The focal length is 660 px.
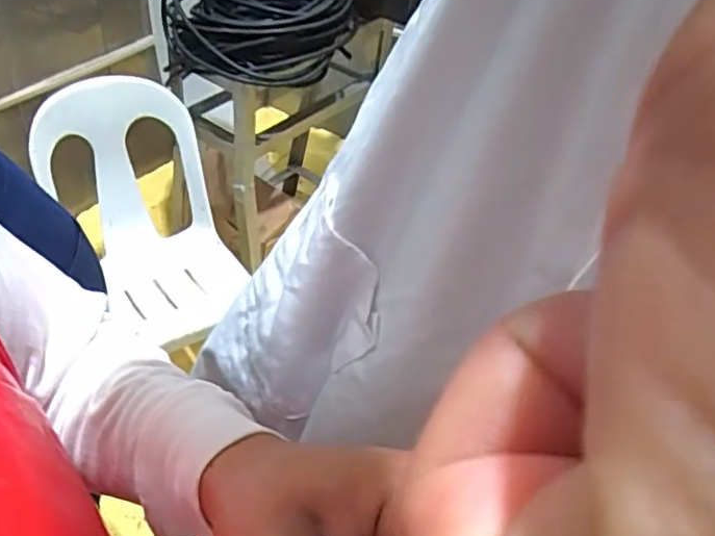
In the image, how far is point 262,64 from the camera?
1.384 m

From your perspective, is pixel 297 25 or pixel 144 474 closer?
pixel 144 474

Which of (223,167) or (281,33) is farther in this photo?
(223,167)

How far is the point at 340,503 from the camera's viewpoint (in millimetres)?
215

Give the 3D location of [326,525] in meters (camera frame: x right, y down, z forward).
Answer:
(-0.011, 0.085, 0.215)

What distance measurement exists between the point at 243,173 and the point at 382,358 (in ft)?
4.078

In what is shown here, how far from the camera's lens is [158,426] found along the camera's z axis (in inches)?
11.45

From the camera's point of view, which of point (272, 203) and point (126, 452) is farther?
point (272, 203)

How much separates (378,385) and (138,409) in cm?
14.5

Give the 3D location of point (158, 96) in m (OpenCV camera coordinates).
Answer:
(-0.432, -0.371, 1.400)

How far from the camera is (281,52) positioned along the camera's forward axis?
142.1cm

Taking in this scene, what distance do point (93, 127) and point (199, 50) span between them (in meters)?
0.282

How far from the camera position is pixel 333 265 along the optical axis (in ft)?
1.376

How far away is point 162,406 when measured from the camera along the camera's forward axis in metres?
0.301

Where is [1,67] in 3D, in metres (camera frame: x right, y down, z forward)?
(-0.993, -0.562, 1.751)

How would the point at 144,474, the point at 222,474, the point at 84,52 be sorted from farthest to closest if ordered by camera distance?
the point at 84,52
the point at 144,474
the point at 222,474

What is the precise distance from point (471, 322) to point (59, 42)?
1.747 meters

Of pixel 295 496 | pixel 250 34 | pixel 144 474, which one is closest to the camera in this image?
pixel 295 496

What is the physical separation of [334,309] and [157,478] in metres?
0.187

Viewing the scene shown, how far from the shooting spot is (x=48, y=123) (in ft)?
4.498

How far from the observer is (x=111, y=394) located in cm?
32.6

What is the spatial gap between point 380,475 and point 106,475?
17.7cm

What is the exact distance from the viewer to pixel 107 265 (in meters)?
1.532
